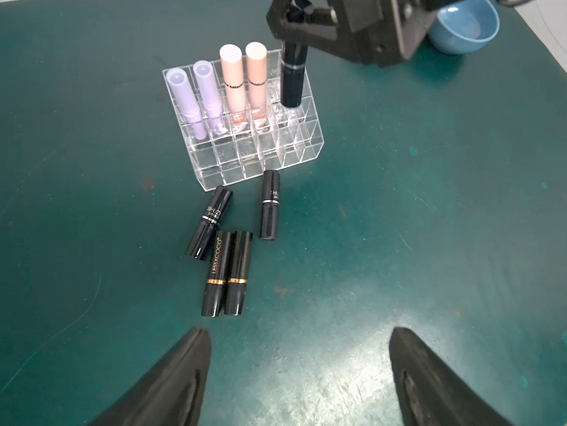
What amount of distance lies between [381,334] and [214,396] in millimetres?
178

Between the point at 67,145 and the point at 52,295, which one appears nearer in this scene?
the point at 52,295

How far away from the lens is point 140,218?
269mm

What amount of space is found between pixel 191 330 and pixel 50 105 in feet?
1.129

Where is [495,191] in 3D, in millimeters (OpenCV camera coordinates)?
(302, -29, 315)

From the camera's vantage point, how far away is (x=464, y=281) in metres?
0.280

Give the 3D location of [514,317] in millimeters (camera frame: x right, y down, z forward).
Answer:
(282, 120, 273)

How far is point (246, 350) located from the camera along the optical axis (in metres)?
0.245

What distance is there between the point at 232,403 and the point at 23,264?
9.28 inches

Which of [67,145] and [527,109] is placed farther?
[527,109]

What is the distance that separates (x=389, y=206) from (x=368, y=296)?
0.355 ft

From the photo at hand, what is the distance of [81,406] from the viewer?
226 millimetres

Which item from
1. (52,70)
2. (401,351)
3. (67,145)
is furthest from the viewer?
(52,70)

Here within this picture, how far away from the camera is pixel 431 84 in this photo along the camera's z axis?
0.351 metres

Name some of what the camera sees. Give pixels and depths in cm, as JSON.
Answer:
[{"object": "organizer", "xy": [259, 154], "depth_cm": 28.7}, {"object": "black lipstick", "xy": [293, 81], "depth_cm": 17.0}, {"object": "worktop", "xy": [442, 220], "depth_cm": 29.7}]

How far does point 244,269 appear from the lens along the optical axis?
9.83 inches

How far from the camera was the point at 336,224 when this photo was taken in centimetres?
28.5

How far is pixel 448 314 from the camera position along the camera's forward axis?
269 mm
